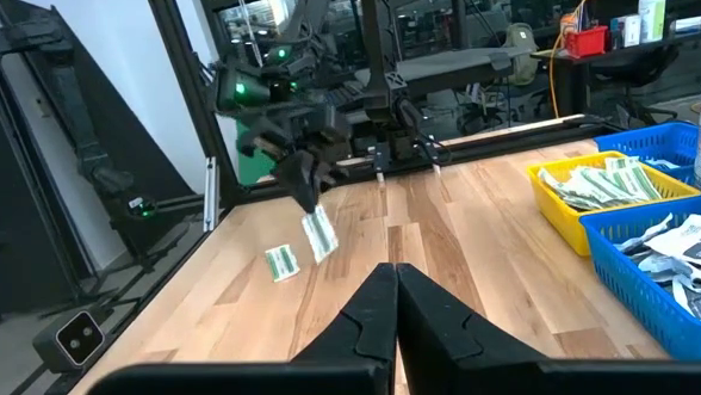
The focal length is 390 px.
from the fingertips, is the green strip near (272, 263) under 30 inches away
Yes

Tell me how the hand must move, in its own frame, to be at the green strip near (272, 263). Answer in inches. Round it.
5 inches left, then 7 inches down, then 14 inches forward

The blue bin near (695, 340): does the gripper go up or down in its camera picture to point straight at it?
Down

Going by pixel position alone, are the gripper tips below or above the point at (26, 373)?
Above

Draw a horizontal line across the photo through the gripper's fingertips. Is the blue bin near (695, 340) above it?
No

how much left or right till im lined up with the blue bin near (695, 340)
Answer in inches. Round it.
7 inches right

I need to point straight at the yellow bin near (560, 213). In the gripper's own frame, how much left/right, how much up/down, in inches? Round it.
8 inches right, then 3 inches down

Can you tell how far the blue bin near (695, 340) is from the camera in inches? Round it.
About 9 inches

